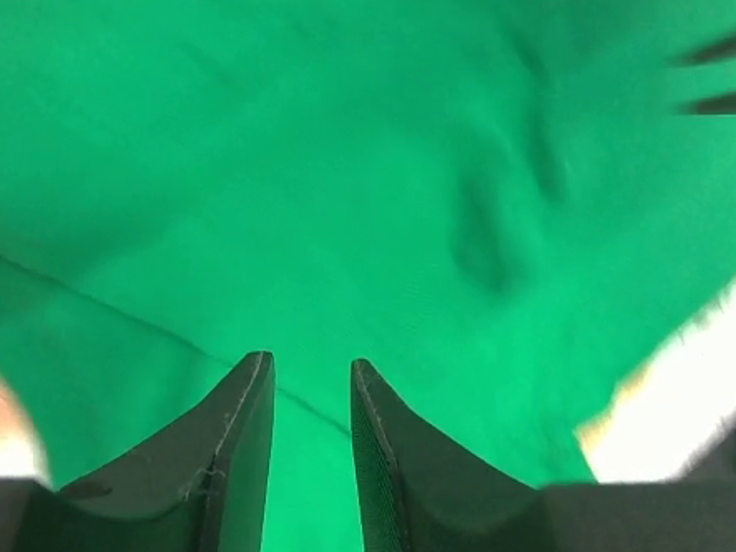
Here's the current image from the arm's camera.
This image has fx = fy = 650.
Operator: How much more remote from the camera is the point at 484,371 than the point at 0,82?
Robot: about 15.8 cm
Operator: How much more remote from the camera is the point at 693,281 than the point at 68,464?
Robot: about 20.2 cm
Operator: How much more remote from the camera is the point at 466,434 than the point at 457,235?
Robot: about 4.8 cm
